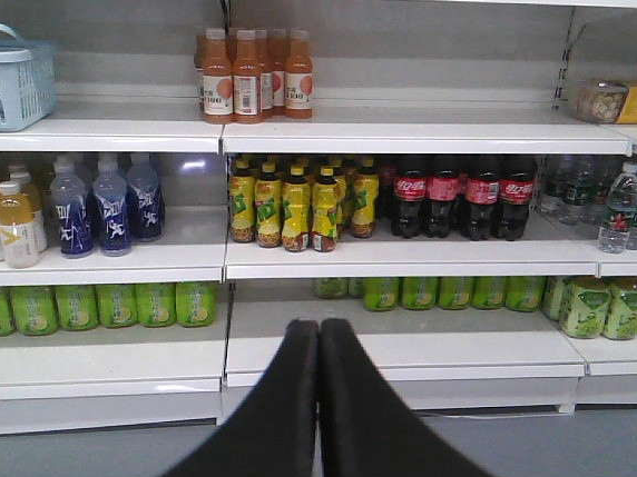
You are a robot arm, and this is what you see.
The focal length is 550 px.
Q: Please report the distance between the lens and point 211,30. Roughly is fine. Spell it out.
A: one hundred fourteen centimetres
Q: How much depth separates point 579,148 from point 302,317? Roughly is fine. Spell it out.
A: thirty-one centimetres
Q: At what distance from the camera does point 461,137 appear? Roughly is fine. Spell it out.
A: one hundred eighteen centimetres
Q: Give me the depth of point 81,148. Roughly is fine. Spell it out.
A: one hundred nine centimetres
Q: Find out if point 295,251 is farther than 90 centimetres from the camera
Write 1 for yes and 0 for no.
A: 1
